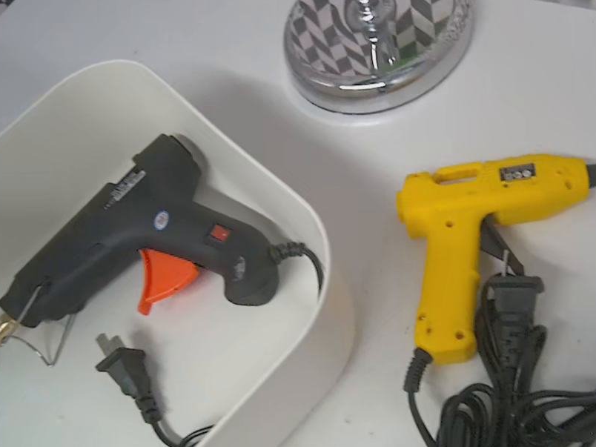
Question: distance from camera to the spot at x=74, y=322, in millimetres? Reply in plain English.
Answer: The distance between the lens and the spot at x=74, y=322 is 351 mm.

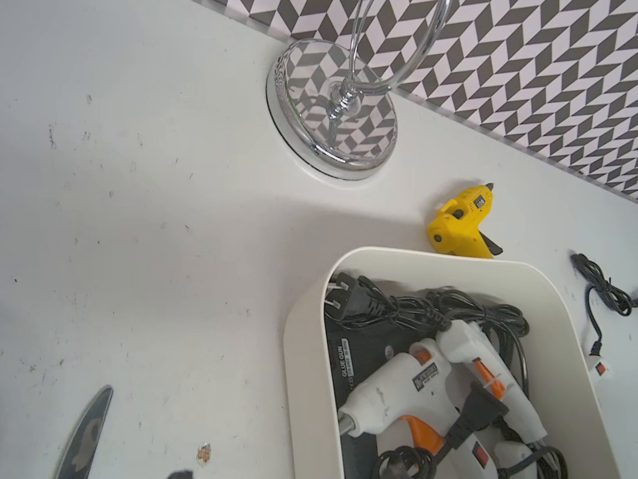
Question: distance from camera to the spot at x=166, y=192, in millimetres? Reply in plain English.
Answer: The distance between the lens and the spot at x=166, y=192 is 291 mm.

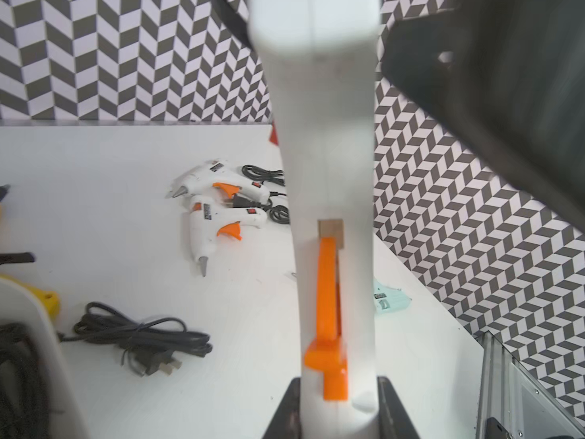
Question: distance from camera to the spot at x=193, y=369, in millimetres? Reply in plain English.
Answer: The distance between the lens and the spot at x=193, y=369 is 284 mm.

